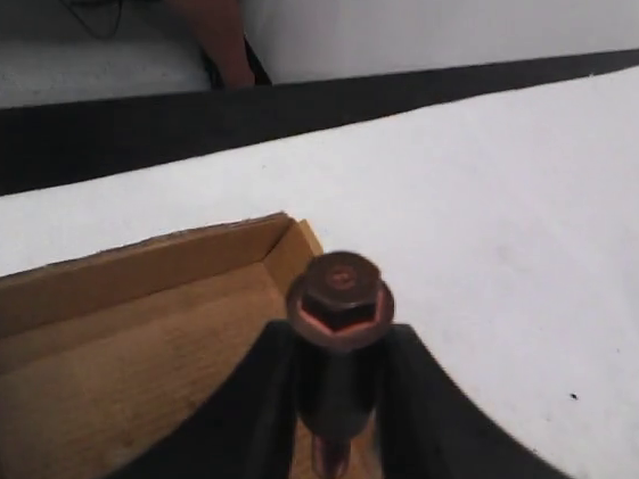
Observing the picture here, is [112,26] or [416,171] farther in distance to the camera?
[112,26]

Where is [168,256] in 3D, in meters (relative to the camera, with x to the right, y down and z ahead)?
(-0.067, 0.007, 0.254)

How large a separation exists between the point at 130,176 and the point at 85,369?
104 mm

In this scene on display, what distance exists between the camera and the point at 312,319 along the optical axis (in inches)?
4.02

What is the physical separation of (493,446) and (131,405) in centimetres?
20.3

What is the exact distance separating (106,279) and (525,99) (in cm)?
40.1

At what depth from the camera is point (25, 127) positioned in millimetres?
294

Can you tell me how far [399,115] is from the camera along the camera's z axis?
1.360ft

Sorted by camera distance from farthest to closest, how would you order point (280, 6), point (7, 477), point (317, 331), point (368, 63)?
point (280, 6)
point (368, 63)
point (7, 477)
point (317, 331)

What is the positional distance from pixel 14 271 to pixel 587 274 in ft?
1.187

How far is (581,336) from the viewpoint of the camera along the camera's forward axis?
14.67 inches

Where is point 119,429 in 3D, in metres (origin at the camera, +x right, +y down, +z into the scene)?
(-0.082, 0.077, 0.237)

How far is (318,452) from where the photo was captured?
0.136 m

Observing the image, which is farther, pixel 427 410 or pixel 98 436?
pixel 98 436

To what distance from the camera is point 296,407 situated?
113 mm

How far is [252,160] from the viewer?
339 mm

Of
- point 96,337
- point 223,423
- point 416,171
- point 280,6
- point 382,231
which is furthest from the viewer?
point 280,6

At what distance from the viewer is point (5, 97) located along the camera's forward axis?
112.8cm

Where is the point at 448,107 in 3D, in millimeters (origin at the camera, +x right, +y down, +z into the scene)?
(103, -106, 444)

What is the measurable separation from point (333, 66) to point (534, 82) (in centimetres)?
73.1

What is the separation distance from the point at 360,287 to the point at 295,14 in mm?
1262

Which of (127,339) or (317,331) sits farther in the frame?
(127,339)

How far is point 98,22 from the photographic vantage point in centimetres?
132.9
